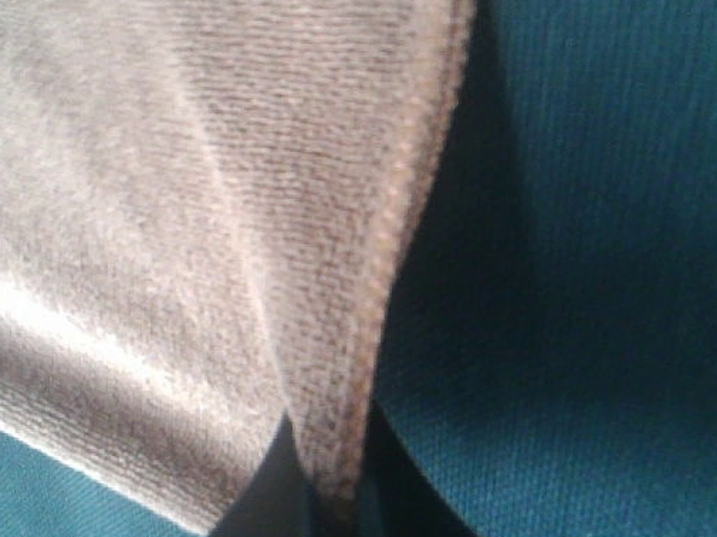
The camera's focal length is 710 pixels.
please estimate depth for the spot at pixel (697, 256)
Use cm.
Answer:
The spot at pixel (697, 256) sits 9.5 cm from the camera.
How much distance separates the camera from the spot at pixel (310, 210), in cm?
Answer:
The spot at pixel (310, 210) lies at roughly 11.9 cm from the camera.
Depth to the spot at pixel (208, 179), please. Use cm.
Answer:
The spot at pixel (208, 179) is at a depth of 13.3 cm.
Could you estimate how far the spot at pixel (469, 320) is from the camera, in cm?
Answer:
Relative to the camera, the spot at pixel (469, 320) sits at a depth of 11.5 cm.
